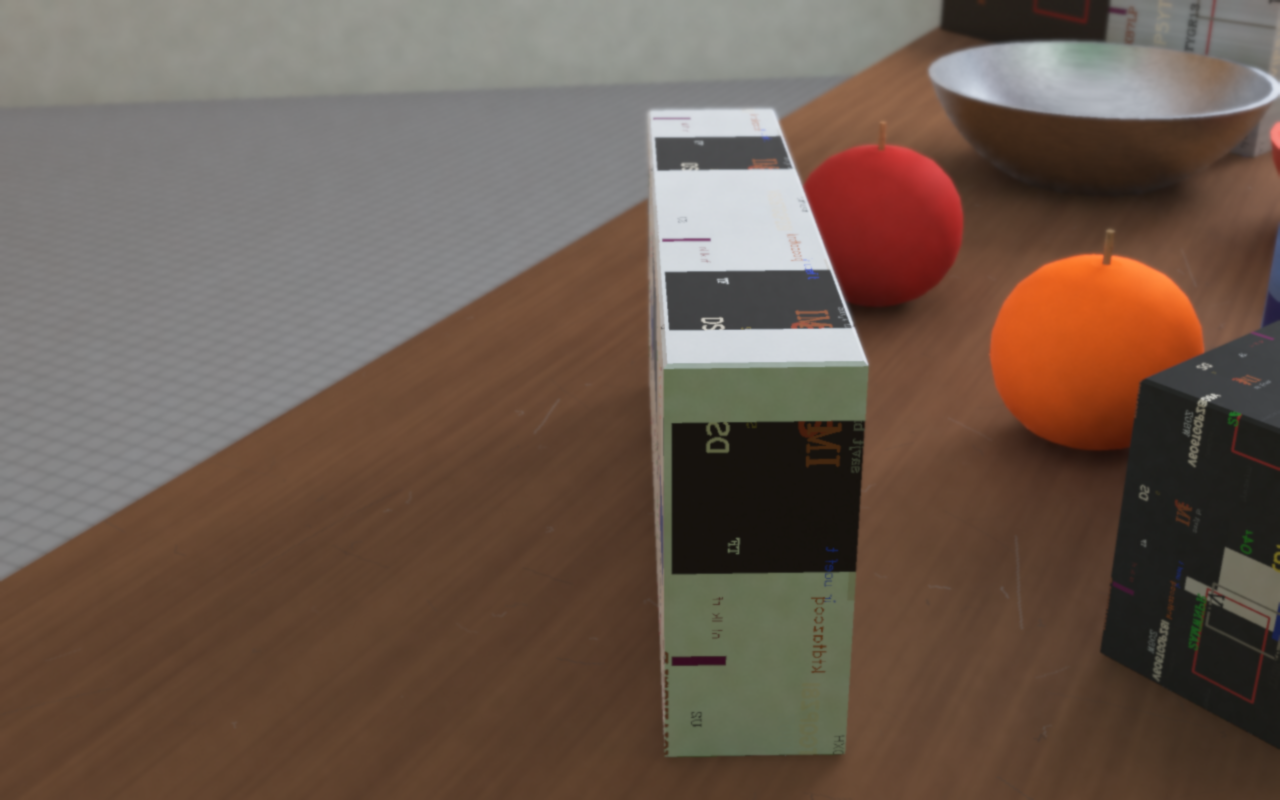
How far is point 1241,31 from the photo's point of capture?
72.4 cm

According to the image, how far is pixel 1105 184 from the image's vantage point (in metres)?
0.666

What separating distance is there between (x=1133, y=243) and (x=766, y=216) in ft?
1.037

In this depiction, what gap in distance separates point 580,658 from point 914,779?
0.086m

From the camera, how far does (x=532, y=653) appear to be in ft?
1.178

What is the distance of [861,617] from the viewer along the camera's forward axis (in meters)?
0.372

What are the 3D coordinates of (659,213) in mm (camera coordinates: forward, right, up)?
(367, 5, 46)

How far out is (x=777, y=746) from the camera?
1.054ft

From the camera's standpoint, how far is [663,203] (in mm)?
374

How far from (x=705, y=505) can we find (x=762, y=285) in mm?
54

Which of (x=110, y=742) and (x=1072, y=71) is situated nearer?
(x=110, y=742)

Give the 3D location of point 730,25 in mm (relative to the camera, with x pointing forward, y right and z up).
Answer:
(3625, 221, 914)

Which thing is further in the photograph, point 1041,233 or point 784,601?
point 1041,233

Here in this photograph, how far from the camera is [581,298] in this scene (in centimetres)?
57.4

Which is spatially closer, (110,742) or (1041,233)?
(110,742)

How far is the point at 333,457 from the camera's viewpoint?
0.454m

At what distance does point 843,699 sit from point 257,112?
332.7cm
